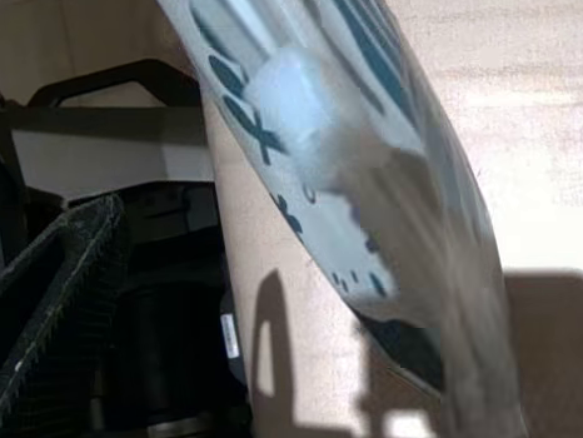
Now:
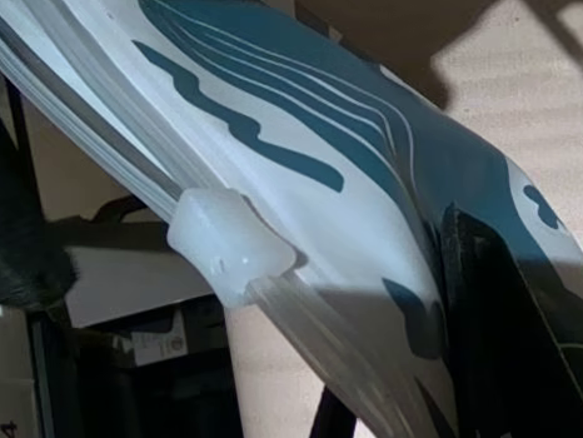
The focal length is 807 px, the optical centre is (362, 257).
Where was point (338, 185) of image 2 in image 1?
moved
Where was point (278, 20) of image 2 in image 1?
moved
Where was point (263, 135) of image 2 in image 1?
moved
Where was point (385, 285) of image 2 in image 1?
moved
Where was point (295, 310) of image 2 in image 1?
moved
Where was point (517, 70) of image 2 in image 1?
out of view
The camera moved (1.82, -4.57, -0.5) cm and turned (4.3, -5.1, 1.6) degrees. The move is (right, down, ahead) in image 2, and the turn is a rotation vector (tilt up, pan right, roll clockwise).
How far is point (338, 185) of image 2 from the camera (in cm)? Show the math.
Match in image 1: it moved, so can't triangulate
Depth: about 9.2 cm
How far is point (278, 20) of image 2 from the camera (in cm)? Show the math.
Match in image 1: it moved, so can't triangulate
Depth: about 12.4 cm
